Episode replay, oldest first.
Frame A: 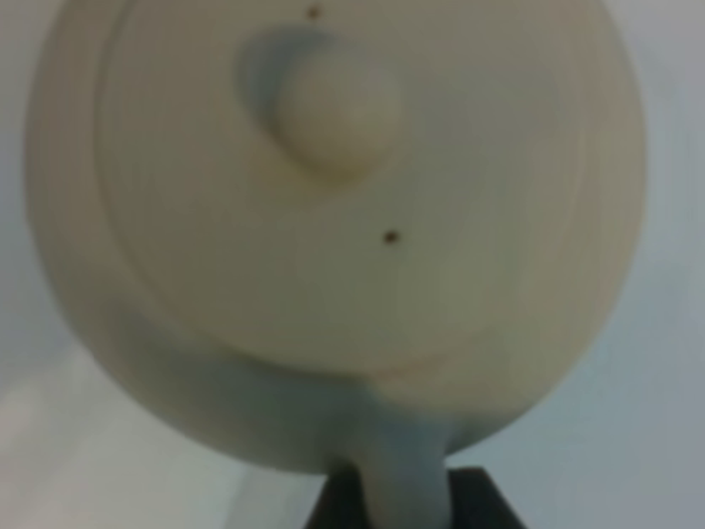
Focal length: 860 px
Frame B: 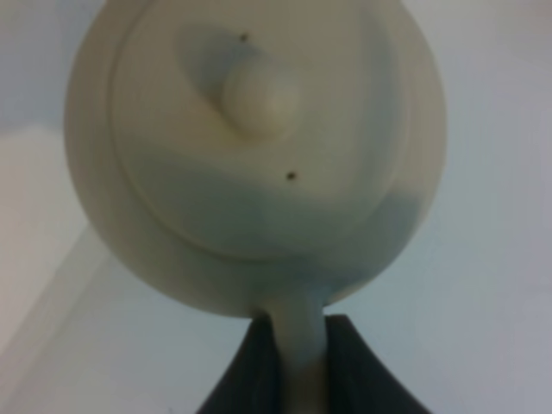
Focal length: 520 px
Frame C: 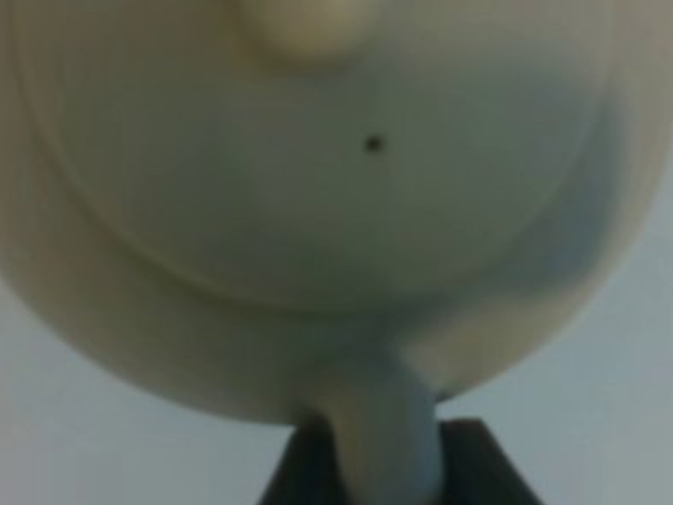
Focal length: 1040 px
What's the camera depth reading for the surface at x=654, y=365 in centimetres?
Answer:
32.7 cm
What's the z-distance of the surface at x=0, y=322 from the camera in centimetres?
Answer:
33.8 cm
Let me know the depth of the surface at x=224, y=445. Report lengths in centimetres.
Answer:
33.9 cm
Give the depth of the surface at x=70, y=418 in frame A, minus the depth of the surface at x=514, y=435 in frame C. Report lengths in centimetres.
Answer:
-8.8 cm
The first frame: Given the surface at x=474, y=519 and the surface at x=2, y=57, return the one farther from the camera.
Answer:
the surface at x=2, y=57
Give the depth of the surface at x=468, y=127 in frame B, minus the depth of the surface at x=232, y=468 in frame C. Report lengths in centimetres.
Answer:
-5.0 cm
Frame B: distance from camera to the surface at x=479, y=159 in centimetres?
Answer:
29.7 cm
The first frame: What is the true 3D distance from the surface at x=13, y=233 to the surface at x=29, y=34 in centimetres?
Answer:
4.5 cm
